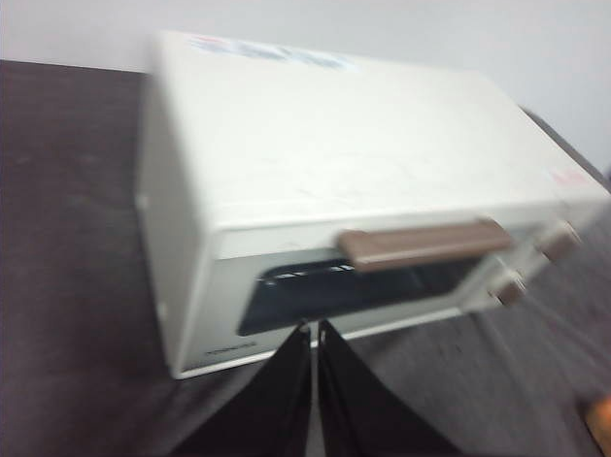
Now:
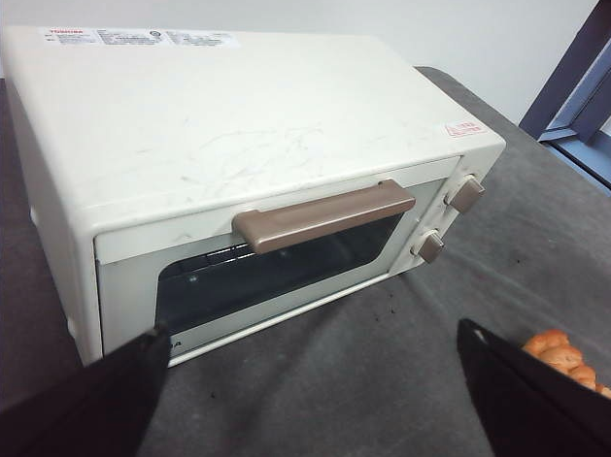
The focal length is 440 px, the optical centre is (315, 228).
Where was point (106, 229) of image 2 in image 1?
[228, 228]
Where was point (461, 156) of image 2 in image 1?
[564, 204]
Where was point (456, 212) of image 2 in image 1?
[544, 259]
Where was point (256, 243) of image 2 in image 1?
[358, 261]
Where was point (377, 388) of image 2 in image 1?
[435, 424]
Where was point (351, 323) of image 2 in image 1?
[415, 353]
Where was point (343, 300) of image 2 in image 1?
[410, 329]
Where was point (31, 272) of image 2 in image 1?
[127, 251]
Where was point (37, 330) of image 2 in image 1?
[126, 306]
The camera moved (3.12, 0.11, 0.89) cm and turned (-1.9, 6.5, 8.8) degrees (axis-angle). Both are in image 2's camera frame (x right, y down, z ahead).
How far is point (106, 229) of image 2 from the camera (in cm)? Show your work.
Match in image 1: (228, 228)
Lens distortion: small
Corrected for the turn = (228, 228) rotated by (1.9, -6.5, -8.8) degrees = (175, 231)
Shift in x = 175 - 106 = 69 px
Pixels from centre = 175 - 315 = -140 px
Depth = (focal length · move right - pixels from centre · move ahead) / shift = (440 · 3.12 - (-140) · 0.89) / 69 = (1372.8 - (-124.6)) / 69 = 1497.4 / 69 = 21.7 cm
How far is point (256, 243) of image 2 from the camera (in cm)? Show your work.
Match in image 1: (358, 261)
Lens distortion: small
Corrected for the turn = (358, 261) rotated by (1.9, -6.5, -8.8) degrees = (311, 243)
Shift in x = 311 - 256 = 55 px
Pixels from centre = 311 - 315 = -4 px
Depth = (focal length · move right - pixels from centre · move ahead) / shift = (440 · 3.12 - (-4) · 0.89) / 55 = (1372.8 - (-3.56)) / 55 = 1376.36 / 55 = 25.0 cm
